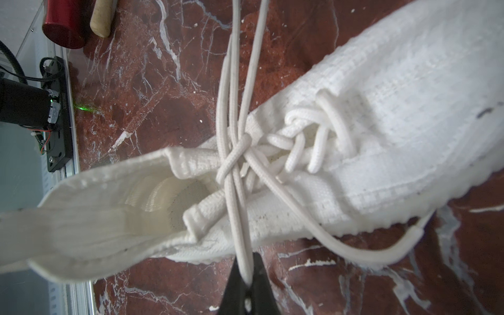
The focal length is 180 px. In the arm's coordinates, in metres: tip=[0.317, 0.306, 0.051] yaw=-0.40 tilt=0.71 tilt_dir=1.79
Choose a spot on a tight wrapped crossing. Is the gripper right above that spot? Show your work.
Tight wrapped crossing: at (231, 161)
Spot straight below the gripper: (253, 250)
Offset right in the picture ≈ 0.006 m, after correcting for the viewing angle (in raw pixels, the point is left of the landing spot)
Offset up in the picture ≈ 0.048 m
Picture right, in the arm's axes = (cos(yaw), sin(yaw)) = (cos(-0.40), sin(-0.40)) = (0.921, -0.389)
Picture up, in the arm's axes = (-sin(yaw), cos(yaw)) = (0.389, 0.921)
Move = offset right × picture right + offset up × picture up = 0.006 × (0.921, -0.389) + 0.048 × (0.389, 0.921) = (0.024, 0.042) m
New position = tip + move = (0.317, 0.306) + (0.024, 0.042) = (0.341, 0.348) m
Length of the move = √(0.024² + 0.042²) = 0.048 m
Lined up (within 0.02 m)? 0.048 ≥ 0.02, so no
